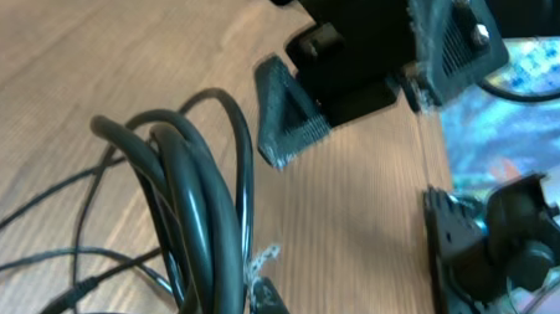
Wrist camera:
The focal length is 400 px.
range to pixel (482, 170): 109.8 centimeters.
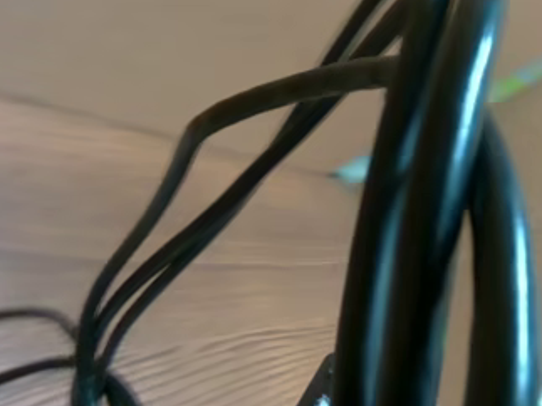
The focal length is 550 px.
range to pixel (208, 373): 56.6 centimeters.
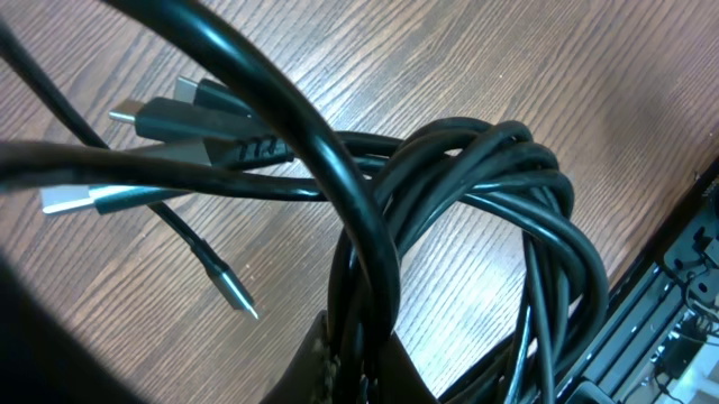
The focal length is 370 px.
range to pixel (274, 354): 31.7 centimeters.
